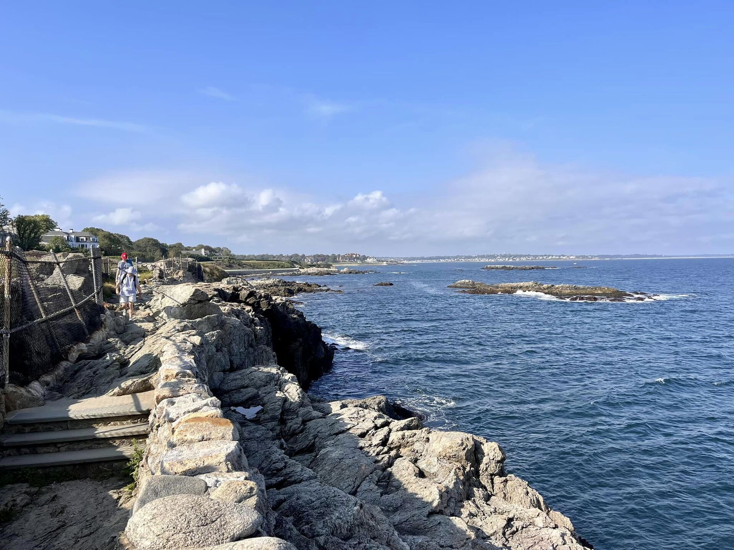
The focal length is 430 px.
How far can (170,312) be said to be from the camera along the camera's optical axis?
16.3 metres

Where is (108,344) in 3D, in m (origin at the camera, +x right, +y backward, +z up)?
(-8.23, -13.66, -2.22)

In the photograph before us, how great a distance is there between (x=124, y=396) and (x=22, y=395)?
186 cm

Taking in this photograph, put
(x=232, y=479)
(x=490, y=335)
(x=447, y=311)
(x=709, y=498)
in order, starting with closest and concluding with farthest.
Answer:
1. (x=232, y=479)
2. (x=709, y=498)
3. (x=490, y=335)
4. (x=447, y=311)

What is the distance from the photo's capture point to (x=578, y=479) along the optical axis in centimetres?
1622

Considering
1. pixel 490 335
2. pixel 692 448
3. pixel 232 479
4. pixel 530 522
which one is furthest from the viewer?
pixel 490 335

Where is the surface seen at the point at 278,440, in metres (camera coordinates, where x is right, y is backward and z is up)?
(-2.21, -10.69, -4.13)

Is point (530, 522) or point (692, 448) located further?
point (692, 448)

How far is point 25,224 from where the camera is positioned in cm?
6078

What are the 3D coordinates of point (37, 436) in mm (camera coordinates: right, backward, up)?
(-6144, -7992, -3013)

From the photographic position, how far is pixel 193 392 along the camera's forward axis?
775 cm

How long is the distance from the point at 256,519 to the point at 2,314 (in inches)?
357

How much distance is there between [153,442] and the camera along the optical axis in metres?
6.66

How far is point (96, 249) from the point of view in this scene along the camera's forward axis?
1952cm

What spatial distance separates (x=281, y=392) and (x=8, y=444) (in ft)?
22.6

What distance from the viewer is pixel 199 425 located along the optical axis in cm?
590

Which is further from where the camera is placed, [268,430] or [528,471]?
[528,471]

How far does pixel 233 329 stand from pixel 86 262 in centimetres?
678

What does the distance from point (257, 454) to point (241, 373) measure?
19.9 feet

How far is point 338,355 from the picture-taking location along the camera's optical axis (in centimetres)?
3659

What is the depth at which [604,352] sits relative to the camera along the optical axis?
35.7m

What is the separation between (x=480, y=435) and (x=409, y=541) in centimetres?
1314
